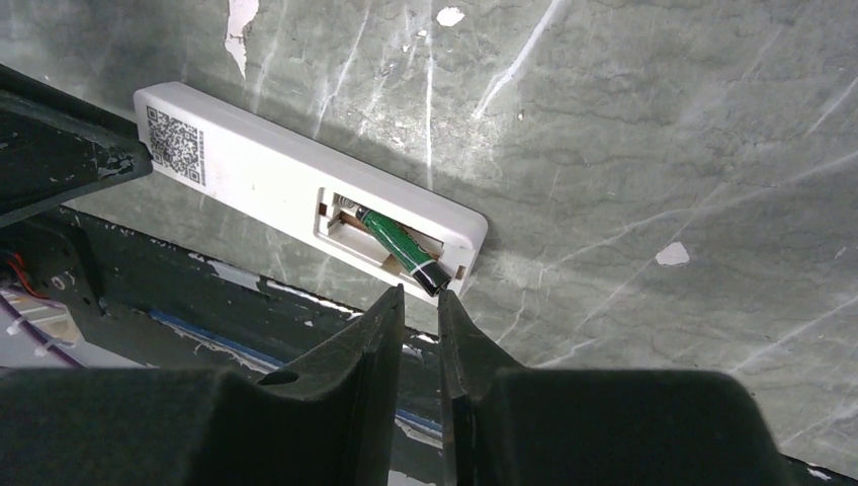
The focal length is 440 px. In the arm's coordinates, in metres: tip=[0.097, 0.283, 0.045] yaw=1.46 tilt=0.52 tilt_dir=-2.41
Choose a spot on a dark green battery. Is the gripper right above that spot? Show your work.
Dark green battery: at (395, 238)
Where the gripper would land: (430, 282)
Error right in the image ≈ -0.015 m
Error up in the image ≈ 0.012 m
Image right, in the arm's axes = (cos(yaw), sin(yaw)) = (cos(1.46), sin(1.46)) = (0.111, 0.994)
Image up, in the arm's axes = (-sin(yaw), cos(yaw)) = (-0.994, 0.111)
Move = error right × image right + error up × image up = -0.015 × (0.111, 0.994) + 0.012 × (-0.994, 0.111) = (-0.014, -0.014) m
Goal = tip + move = (0.097, 0.283) + (-0.014, -0.014) = (0.083, 0.269) m
Distance to move = √((-0.014)² + (-0.014)²) = 0.01980 m
Lined up (within 0.02 m)? 0.01980 < 0.02, so yes
